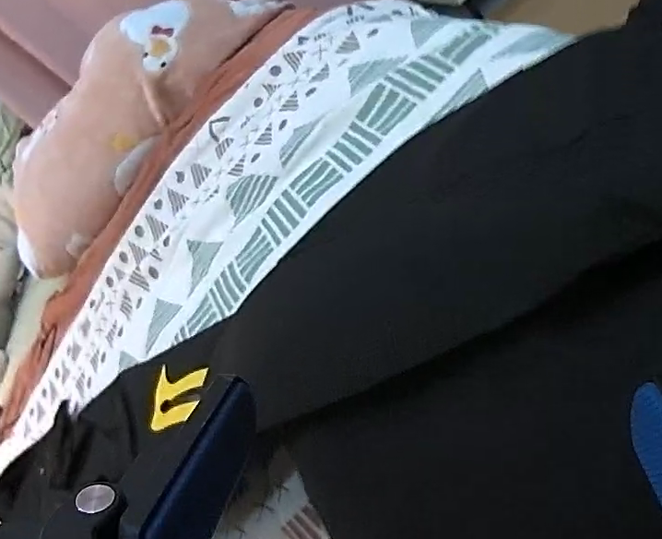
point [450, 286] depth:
164 millimetres
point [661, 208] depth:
132 millimetres
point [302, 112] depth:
546 millimetres
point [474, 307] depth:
158 millimetres
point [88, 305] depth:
756 millimetres
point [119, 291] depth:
685 millimetres
